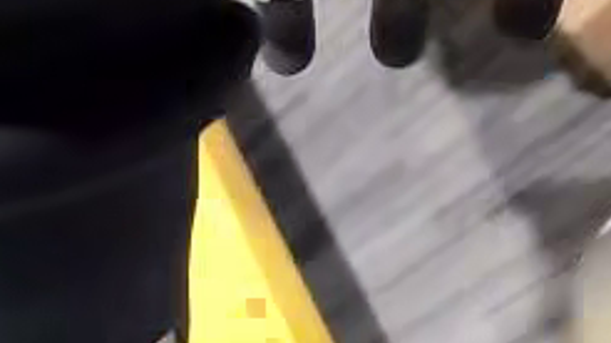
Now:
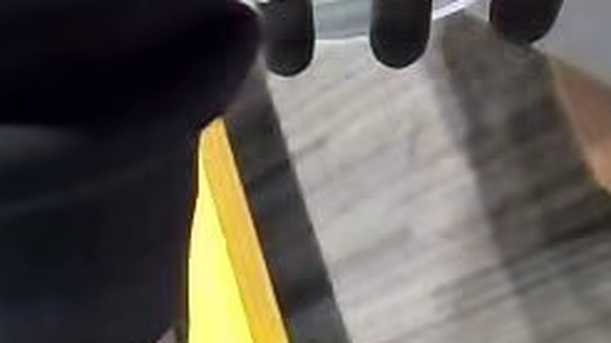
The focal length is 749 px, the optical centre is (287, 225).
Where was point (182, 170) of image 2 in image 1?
on the gripper
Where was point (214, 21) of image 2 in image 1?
on the gripper
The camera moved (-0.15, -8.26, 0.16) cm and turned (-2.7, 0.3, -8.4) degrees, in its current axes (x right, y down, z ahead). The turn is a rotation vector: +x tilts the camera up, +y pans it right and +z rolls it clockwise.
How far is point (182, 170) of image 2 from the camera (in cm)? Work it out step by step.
Match in image 1: it moves with the camera, so can't triangulate
Estimated depth: about 6.4 cm
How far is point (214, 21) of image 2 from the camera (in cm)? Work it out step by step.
Match in image 1: it moves with the camera, so can't triangulate
Estimated depth: about 6.1 cm
